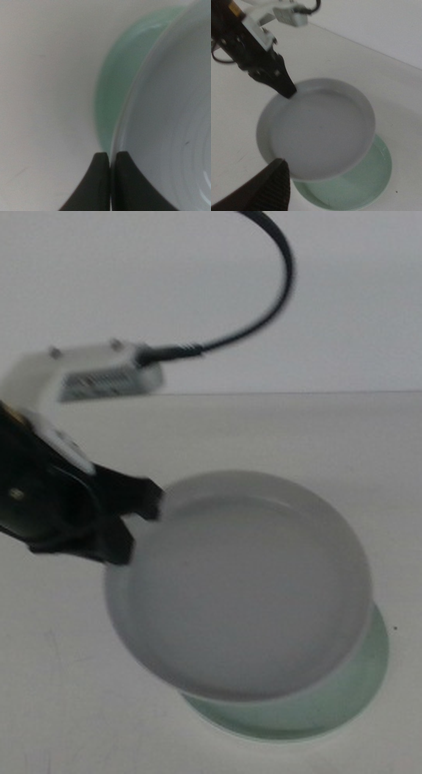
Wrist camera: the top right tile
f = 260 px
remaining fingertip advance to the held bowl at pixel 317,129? 29.8 cm or so.
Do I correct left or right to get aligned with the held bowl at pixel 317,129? From what I can see, left.
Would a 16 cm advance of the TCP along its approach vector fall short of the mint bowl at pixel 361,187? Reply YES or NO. YES
